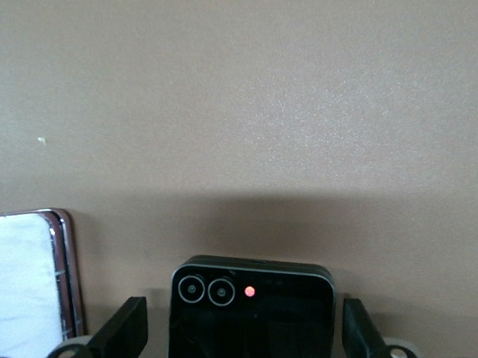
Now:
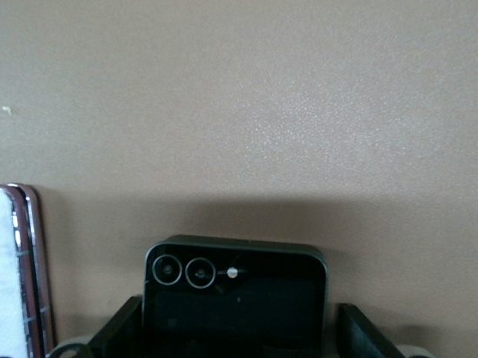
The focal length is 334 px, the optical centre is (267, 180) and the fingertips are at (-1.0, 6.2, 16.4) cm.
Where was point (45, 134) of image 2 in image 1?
[75, 161]
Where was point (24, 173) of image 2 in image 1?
[58, 198]
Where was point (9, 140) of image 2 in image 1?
[43, 168]
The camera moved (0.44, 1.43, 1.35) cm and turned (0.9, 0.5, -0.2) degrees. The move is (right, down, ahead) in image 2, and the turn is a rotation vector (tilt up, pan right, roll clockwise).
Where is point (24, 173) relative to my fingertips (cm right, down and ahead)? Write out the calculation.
In image 1: (58, 198)
Lens distortion: small
With the camera's turn undone = (58, 198) rotated by (-0.9, -0.5, 0.2) degrees = (54, 203)
Shift in x = 54 - 24 = 30 px
Pixels from centre = 54 - 267 = -213 px
Depth = (focal length × move right - pixels from centre × move ahead) / shift = (334 × 0.44 - (-213) × 1.35) / 30 = (146.96 - (-287.55)) / 30 = 434.51 / 30 = 14.5 cm
Right of the camera ≈ -10.7 cm
Down from the camera ≈ -0.3 cm
Offset = (right, down, depth) - fingertips = (-10.7, -0.3, 14.5) - (-1.0, 6.2, 16.4) = (-9.7, -6.5, -1.9) cm
Between the fingers? no
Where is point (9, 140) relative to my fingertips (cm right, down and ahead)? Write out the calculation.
In image 1: (43, 168)
Lens distortion: small
With the camera's turn undone = (43, 168) rotated by (-0.9, -0.5, 0.2) degrees = (39, 172)
Shift in y = 172 - 140 = 32 px
Pixels from centre = 172 - 180 = -8 px
Depth = (focal length × move down - pixels from centre × move ahead) / shift = (334 × 1.43 - (-8) × 1.35) / 32 = (477.62 - (-10.8)) / 32 = 488.42 / 32 = 15.3 cm
Right of the camera ≈ -12.0 cm
Down from the camera ≈ -1.9 cm
Offset = (right, down, depth) - fingertips = (-12.0, -1.9, 15.3) - (-1.0, 6.2, 16.4) = (-11.0, -8.1, -1.1) cm
Between the fingers? no
